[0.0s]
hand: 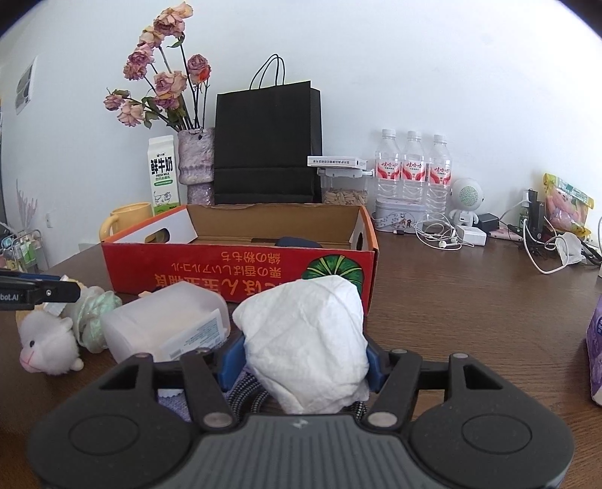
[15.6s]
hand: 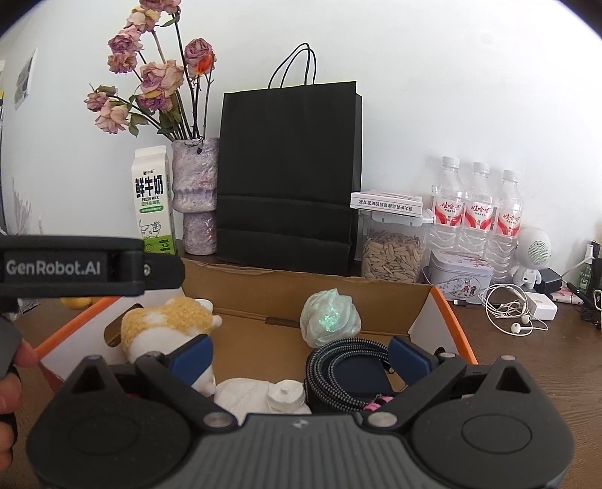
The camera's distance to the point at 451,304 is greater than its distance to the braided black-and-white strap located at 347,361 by 16.3 centimeters.
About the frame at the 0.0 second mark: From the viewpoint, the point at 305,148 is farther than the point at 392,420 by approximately 50.3 centimeters.
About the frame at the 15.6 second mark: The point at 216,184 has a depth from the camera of 50.2 centimeters.
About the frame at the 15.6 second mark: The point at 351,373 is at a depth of 21.2 centimeters.
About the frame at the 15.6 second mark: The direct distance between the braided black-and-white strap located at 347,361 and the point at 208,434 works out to 19.0 centimeters.
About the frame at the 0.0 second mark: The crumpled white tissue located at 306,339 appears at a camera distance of 11.2 centimeters.
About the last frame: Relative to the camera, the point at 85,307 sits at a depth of 32.8 centimeters.
